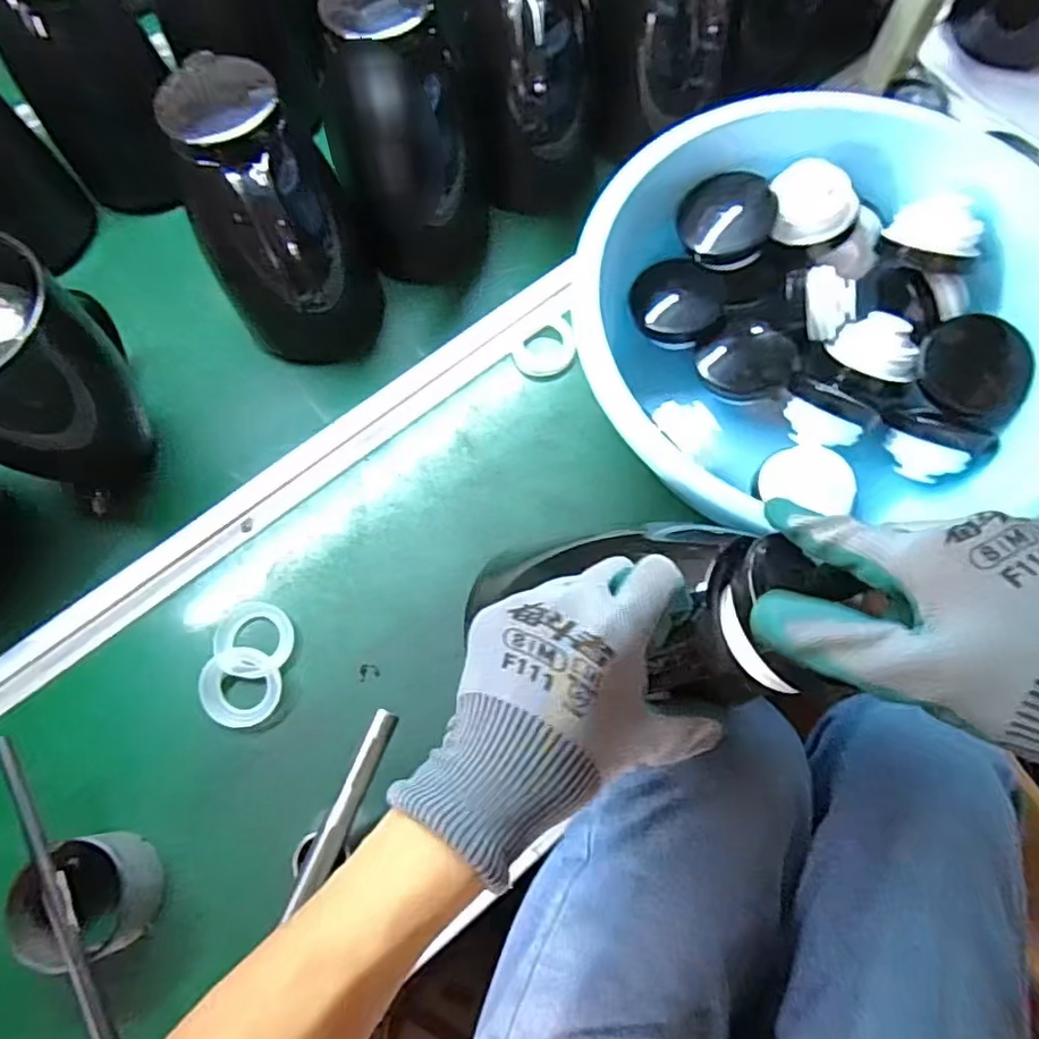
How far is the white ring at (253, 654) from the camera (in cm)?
53.0
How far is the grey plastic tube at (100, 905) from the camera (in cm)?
44.8
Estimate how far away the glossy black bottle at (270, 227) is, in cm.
55.1
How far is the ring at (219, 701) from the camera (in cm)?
51.3
